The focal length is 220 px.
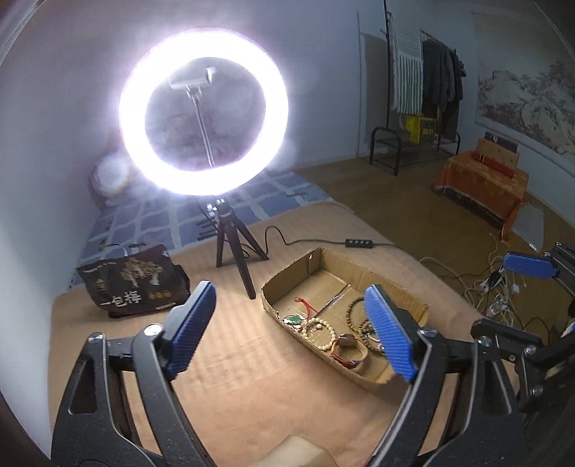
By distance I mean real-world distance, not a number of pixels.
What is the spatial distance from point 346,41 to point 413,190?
1.44m

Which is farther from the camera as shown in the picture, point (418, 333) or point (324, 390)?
point (324, 390)

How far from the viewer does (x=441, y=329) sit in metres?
0.32

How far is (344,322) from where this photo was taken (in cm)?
36.3

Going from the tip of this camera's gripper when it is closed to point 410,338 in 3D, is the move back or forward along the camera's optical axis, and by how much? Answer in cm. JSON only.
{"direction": "back", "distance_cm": 6.5}

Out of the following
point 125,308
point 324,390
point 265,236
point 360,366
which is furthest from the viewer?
point 265,236

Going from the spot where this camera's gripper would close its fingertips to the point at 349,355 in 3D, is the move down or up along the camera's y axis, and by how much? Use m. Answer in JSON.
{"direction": "down", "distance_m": 0.174}

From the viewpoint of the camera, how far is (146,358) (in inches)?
2.11

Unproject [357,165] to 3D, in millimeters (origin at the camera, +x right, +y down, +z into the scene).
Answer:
(650, -577, 1948)

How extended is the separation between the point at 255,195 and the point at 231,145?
0.51m

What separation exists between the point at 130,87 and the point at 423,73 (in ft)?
7.62

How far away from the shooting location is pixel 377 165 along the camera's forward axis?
1.94 metres

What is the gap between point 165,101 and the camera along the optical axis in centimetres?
25.0

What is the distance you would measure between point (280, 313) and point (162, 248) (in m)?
0.25

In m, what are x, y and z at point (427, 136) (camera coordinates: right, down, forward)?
(1.409, -0.911, 1.784)

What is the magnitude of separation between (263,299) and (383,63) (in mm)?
2457

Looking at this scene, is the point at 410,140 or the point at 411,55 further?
the point at 410,140

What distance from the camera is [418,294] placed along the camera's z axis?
1.295 ft

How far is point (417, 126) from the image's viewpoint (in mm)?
1693

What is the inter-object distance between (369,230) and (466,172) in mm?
1230

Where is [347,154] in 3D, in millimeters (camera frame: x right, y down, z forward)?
(589, -719, 2076)

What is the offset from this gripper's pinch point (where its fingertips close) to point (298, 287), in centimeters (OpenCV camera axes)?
(2.0, 8.9, 30.7)

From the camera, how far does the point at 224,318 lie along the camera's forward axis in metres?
0.39

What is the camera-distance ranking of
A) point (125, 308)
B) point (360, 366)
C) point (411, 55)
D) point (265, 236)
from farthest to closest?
1. point (411, 55)
2. point (265, 236)
3. point (125, 308)
4. point (360, 366)

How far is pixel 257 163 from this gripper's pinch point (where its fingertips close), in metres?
0.26

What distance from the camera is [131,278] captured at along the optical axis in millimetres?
351

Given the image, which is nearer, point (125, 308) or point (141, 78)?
point (141, 78)
